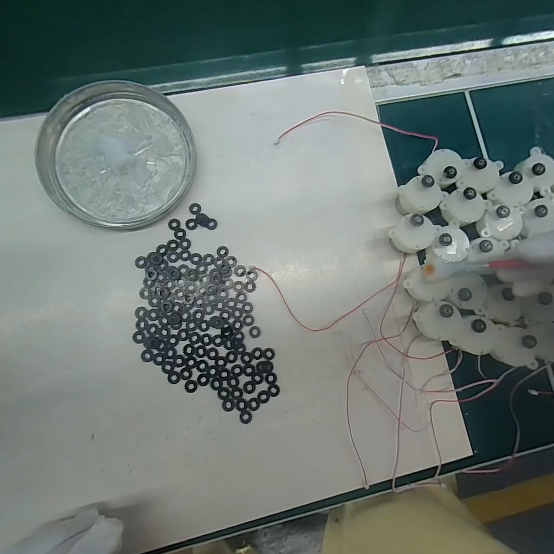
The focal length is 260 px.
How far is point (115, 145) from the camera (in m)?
0.223
